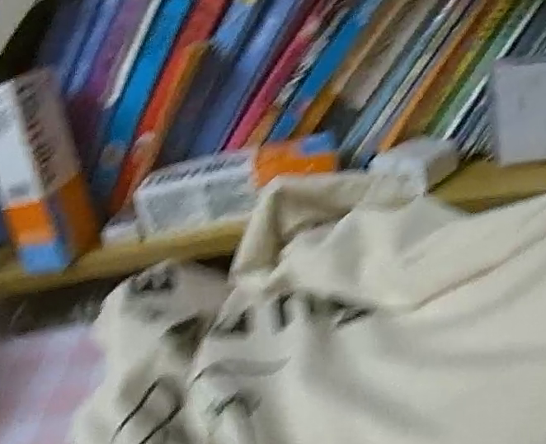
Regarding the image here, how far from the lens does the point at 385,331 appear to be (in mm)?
250

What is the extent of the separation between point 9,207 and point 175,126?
14.1 cm

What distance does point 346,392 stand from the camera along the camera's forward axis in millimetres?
218

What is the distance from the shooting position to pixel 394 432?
0.194 metres

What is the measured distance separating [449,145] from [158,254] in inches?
8.80

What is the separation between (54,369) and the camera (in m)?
0.394

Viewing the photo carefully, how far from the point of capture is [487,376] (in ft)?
0.617

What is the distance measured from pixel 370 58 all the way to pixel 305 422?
309 mm

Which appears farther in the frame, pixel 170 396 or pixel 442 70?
pixel 442 70

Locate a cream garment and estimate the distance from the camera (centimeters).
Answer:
(425, 356), 21.7 centimeters

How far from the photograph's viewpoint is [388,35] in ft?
1.444

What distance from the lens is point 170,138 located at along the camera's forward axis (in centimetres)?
48.1

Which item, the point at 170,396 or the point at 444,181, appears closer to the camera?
the point at 170,396

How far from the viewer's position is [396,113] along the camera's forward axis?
0.456m

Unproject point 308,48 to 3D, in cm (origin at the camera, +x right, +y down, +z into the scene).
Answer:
(2.2, -12.8, 44.1)

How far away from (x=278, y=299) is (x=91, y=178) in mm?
274

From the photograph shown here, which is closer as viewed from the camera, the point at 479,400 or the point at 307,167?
the point at 479,400

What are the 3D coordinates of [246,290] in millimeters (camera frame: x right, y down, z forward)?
(-13, 33, 294)
